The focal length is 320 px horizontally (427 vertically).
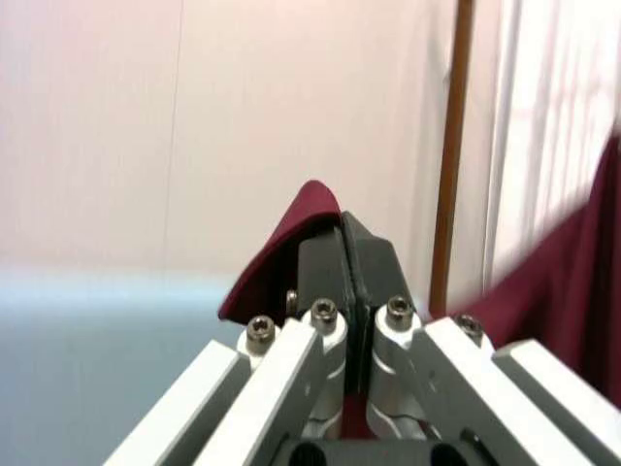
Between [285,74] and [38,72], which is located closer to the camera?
[38,72]

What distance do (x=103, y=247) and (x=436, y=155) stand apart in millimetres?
960

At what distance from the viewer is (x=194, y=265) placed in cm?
70.0

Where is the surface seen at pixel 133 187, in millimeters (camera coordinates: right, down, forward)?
(-347, -70, 624)

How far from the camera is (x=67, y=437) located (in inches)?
18.14

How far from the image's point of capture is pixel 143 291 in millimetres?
527

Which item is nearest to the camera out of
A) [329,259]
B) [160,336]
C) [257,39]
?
[329,259]

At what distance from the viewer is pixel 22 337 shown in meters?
0.441

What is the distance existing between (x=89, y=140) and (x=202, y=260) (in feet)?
0.899

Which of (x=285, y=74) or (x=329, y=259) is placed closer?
(x=329, y=259)

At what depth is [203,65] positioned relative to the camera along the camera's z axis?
0.664m

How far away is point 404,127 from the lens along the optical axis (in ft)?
3.156

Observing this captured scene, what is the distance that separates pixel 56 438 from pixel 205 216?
1.244 ft

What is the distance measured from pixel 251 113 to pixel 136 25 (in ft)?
0.833

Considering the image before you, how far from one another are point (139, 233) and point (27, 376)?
0.255 m

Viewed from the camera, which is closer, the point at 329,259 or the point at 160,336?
the point at 329,259

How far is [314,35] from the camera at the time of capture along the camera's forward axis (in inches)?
31.00

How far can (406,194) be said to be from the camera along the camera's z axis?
991 millimetres

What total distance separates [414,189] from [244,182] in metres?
0.565

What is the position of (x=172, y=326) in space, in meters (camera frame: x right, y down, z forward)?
(-0.231, 0.118, 0.535)

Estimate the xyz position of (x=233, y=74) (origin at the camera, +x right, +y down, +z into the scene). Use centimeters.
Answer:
(-16.5, -26.8, 69.8)

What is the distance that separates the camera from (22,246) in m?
0.542

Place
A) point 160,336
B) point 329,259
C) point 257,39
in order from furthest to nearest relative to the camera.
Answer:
point 257,39, point 160,336, point 329,259
